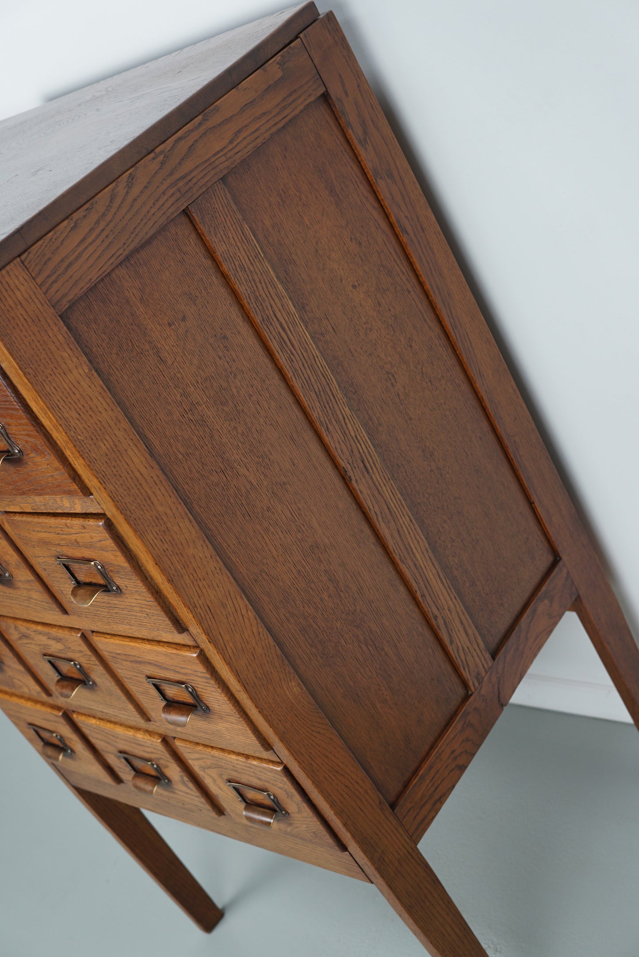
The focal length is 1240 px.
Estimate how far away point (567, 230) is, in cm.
137.2
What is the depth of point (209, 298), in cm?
116.9
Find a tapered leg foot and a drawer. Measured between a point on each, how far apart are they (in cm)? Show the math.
Tapered leg foot: pixel (153, 856), depth ≈ 181.5 cm
Drawer: pixel (181, 694), depth ≈ 127.5 cm
Offset across the image ≈ 34.6 cm
Depth offset = 181.5 − 127.5 = 54.0 cm
Distance = √(offset across the image² + depth offset²) = √(34.6² + 54.0²) = 64.1 cm
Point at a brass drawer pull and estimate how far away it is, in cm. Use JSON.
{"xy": [88, 587], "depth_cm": 123.5}
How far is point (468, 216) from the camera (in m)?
1.421
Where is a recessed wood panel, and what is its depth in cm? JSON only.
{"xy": [269, 499], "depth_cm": 120.9}
